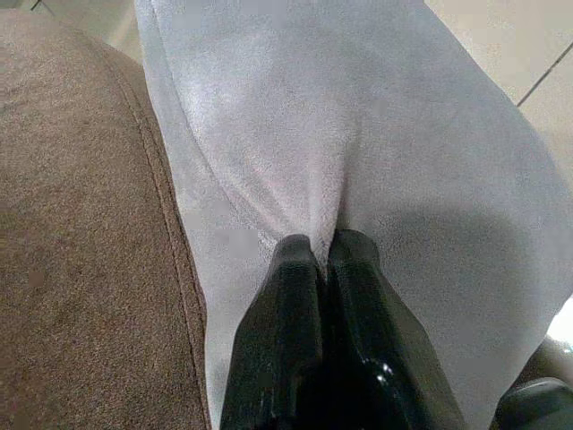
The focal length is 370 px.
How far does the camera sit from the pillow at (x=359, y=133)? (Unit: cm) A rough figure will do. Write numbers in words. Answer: eleven centimetres
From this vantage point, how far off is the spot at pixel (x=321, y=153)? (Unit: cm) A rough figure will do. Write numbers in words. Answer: ten centimetres
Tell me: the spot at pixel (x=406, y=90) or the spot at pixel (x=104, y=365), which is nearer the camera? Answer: the spot at pixel (x=406, y=90)
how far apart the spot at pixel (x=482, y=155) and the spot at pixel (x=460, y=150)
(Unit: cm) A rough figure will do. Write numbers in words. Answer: one centimetre
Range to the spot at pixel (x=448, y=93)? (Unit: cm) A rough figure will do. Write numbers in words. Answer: thirteen centimetres
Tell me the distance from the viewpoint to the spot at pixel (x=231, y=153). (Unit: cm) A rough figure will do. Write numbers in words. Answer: twelve centimetres
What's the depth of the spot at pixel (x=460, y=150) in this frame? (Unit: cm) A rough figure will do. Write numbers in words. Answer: twelve centimetres
